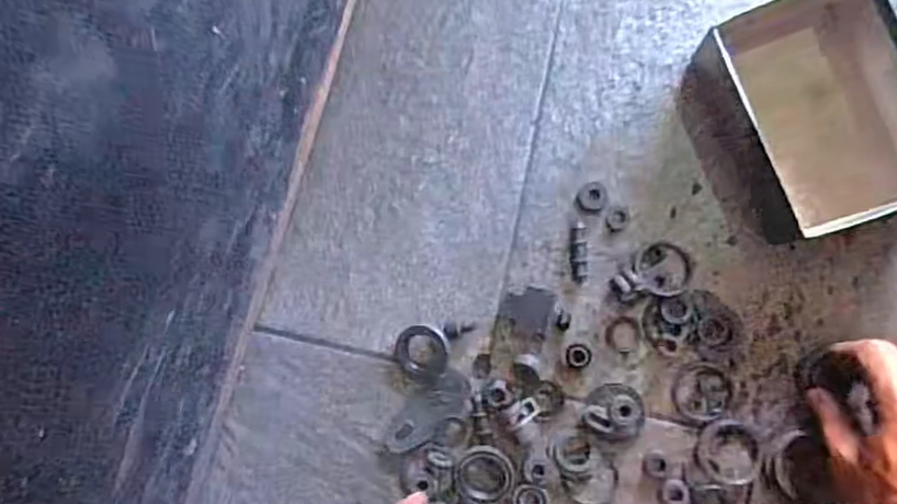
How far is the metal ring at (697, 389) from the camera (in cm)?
44.1
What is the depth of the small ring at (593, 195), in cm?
45.7
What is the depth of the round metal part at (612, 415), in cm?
44.6
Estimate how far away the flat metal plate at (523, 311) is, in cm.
45.4
